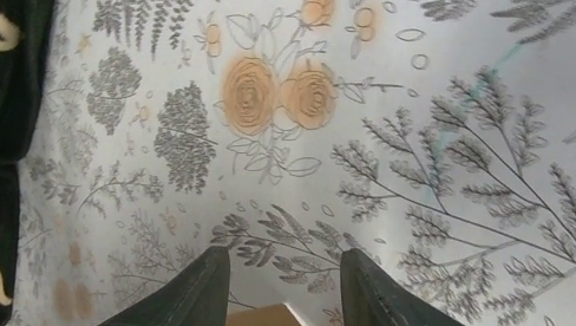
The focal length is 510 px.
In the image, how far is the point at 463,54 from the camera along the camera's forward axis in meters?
0.182

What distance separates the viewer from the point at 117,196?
1.170 ft

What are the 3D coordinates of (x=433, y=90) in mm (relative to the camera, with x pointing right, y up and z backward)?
(54, 27, -190)

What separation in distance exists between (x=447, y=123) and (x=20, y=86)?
38.4 cm

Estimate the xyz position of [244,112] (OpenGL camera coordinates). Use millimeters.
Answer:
(-22, 25, -262)

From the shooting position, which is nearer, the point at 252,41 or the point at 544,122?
the point at 544,122

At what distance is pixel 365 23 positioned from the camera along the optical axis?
0.210m

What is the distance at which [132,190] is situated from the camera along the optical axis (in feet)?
1.119

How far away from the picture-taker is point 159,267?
323 millimetres

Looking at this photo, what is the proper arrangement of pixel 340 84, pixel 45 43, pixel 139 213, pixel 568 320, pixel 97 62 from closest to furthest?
pixel 568 320, pixel 340 84, pixel 139 213, pixel 97 62, pixel 45 43

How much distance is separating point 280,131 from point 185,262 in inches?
4.36

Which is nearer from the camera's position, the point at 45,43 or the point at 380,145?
the point at 380,145

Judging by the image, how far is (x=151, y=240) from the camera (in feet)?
1.078

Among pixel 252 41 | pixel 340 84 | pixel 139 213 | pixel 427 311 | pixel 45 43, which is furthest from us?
pixel 45 43

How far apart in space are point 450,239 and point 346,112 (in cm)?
6.8

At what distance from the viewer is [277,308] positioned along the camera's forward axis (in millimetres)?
242

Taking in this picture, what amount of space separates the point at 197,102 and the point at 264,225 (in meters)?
0.083

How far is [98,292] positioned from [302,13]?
0.270 meters

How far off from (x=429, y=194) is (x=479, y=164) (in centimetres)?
2.3

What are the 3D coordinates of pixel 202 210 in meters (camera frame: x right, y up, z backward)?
(-0.049, -0.027, -0.290)

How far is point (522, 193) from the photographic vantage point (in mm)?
169

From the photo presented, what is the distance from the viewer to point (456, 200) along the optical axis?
0.186 metres

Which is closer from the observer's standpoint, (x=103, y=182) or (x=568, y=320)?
(x=568, y=320)
